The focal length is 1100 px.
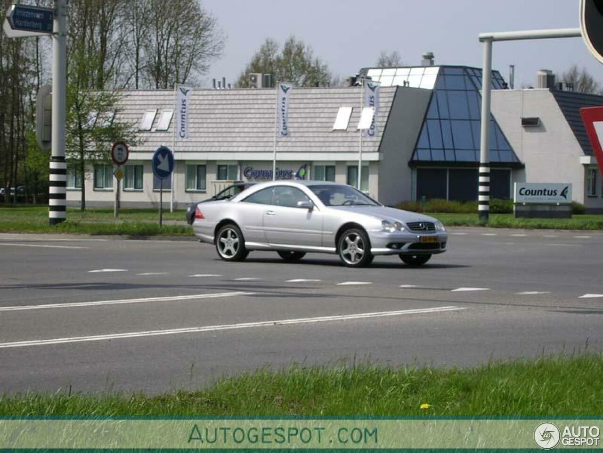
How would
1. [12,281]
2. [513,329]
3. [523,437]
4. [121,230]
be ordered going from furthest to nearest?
[121,230] → [12,281] → [513,329] → [523,437]

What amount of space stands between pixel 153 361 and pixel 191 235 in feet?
69.4

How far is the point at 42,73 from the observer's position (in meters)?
75.8

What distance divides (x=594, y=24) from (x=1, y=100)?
230 feet

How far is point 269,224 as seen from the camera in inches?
821

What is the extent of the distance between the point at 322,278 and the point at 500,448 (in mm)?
12158

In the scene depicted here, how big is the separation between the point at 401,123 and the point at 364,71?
548 inches

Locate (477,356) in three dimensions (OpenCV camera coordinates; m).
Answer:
(1.53, 1.12, 9.59)

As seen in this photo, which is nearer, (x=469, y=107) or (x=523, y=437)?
(x=523, y=437)

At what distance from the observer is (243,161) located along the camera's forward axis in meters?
64.5

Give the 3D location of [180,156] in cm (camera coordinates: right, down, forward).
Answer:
(-719, -413, 6562)

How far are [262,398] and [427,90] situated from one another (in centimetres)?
6031

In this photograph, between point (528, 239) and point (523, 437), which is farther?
point (528, 239)

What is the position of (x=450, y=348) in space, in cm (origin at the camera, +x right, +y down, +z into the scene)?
(136, 111, 1010)

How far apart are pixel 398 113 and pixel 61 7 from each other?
112 ft

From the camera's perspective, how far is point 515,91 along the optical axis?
2542 inches

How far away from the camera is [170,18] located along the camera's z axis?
7619 cm

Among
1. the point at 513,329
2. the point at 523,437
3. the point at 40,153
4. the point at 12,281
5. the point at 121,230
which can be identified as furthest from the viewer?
the point at 40,153

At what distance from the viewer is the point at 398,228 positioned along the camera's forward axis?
1962cm

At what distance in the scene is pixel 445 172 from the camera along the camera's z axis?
212 ft

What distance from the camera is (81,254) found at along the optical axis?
902 inches

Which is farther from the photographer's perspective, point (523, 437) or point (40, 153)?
point (40, 153)

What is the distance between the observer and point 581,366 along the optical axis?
27.3 ft
